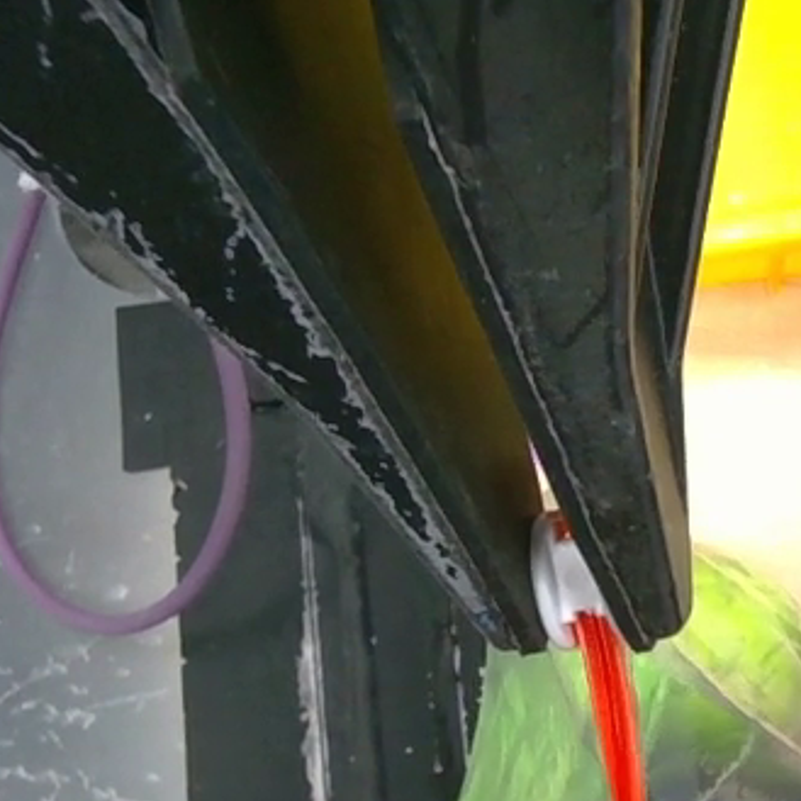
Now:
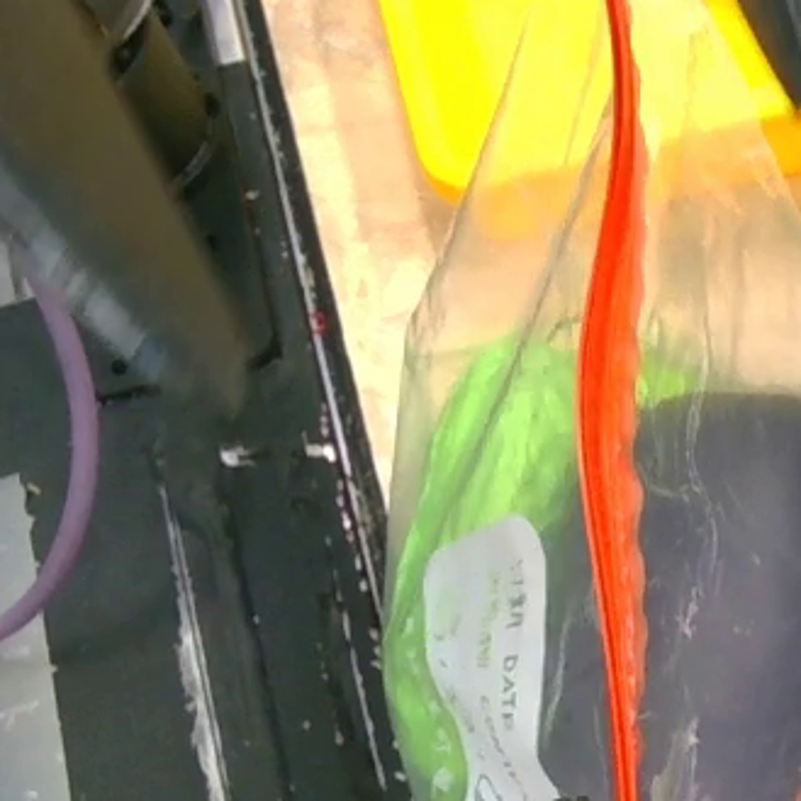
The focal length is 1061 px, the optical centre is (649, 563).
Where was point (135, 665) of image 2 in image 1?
[258, 669]
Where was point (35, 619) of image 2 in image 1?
[176, 613]
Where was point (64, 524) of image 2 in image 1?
[215, 527]
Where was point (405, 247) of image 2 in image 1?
hidden
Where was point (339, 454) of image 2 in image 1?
hidden
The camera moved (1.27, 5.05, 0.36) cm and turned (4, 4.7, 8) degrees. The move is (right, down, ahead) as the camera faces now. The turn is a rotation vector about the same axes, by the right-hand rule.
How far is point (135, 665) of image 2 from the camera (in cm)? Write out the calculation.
In image 1: (258, 669)
Lens distortion: small
With the camera's turn undone = (258, 669) rotated by (-4, -4.7, -8) degrees = (176, 812)
Shift in y = 812 - 665 = 147 px
Pixels from centre = 812 - 563 = 249 px
Depth = (focal length * move down - pixels from centre * move ahead) / shift = (1061 * 5.05 - 249 * 0.36) / 147 = (5358.05 - 89.64) / 147 = 5268.41 / 147 = 35.8 cm
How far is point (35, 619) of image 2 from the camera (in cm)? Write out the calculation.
In image 1: (176, 613)
Lens distortion: small
With the camera's turn undone = (176, 613) rotated by (-4, -4.7, -8) degrees = (81, 766)
Shift in y = 766 - 619 = 147 px
Pixels from centre = 766 - 563 = 203 px
Depth = (focal length * move down - pixels from centre * move ahead) / shift = (1061 * 5.05 - 203 * 0.36) / 147 = (5358.05 - 73.08) / 147 = 5284.97 / 147 = 36.0 cm
